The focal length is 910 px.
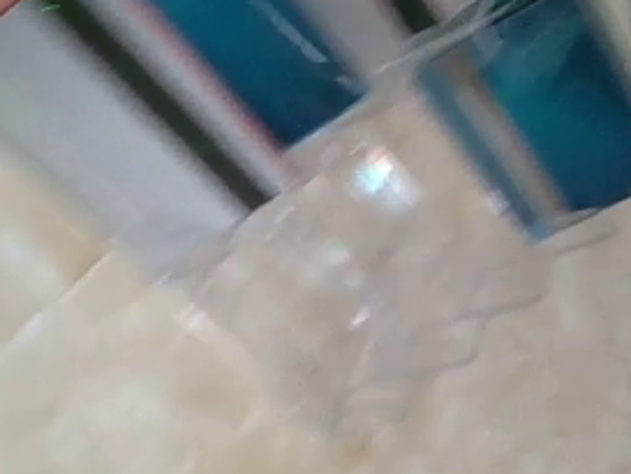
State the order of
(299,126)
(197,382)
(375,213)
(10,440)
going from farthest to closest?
(375,213) > (197,382) > (299,126) > (10,440)

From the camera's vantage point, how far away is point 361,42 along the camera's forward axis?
0.255m

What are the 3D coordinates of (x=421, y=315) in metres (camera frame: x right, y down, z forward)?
(0.046, 0.034, 0.394)

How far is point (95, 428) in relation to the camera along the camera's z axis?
26.0cm

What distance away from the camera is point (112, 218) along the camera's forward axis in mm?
275

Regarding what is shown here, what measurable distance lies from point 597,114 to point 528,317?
0.638 ft

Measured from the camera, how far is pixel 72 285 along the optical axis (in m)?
0.262

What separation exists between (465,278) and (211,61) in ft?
0.712

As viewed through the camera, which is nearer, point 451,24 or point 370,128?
point 451,24

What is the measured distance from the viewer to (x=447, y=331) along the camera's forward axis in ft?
1.335

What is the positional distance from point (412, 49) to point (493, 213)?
0.204 m

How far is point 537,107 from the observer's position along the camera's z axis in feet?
0.951

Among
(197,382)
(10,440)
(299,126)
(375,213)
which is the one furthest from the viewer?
(375,213)

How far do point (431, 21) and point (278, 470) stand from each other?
15.9 centimetres

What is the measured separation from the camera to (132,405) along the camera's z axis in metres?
0.272

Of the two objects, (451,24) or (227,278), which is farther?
(227,278)

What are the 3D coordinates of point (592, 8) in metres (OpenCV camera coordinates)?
(0.083, -0.068, 0.271)

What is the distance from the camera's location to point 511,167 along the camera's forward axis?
30.5 centimetres

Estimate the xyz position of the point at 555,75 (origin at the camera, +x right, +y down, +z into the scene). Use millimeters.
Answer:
(75, -50, 283)

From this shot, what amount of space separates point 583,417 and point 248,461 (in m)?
0.263

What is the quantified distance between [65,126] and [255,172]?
0.174ft

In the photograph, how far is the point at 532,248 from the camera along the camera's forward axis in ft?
1.582

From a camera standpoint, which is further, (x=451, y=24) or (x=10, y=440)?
(x=451, y=24)
